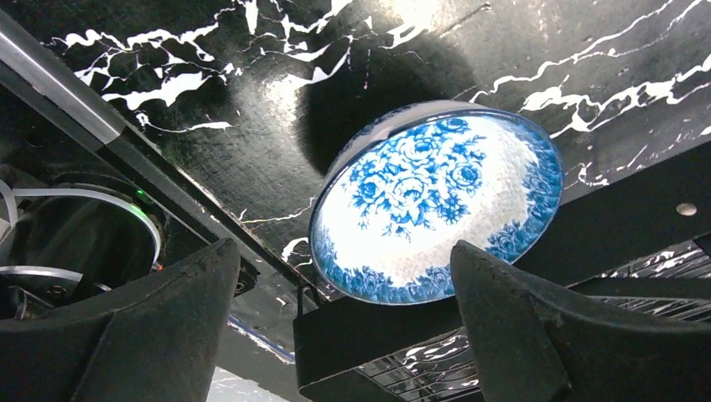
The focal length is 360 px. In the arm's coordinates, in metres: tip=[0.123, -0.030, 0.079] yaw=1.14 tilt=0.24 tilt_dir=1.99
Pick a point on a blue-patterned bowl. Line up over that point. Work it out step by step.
Blue-patterned bowl: pixel (437, 202)
Spot straight below the gripper: (324, 159)
Error right in the picture ≈ 0.064 m
Error up in the picture ≈ -0.027 m
Picture right, in the arm's axes = (cos(yaw), sin(yaw)) = (cos(1.14), sin(1.14)) = (0.418, 0.909)
Picture up, in the arm's axes = (-sin(yaw), cos(yaw)) = (-0.909, 0.418)
Move = error right × picture right + error up × picture up = 0.064 × (0.418, 0.909) + (-0.027) × (-0.909, 0.418) = (0.051, 0.047) m
New position = tip + move = (0.123, -0.030) + (0.051, 0.047) = (0.174, 0.017) m
Length of the move = √(0.051² + 0.047²) = 0.069 m
Already lined up (within 0.02 m)? 0.069 ≥ 0.02, so no
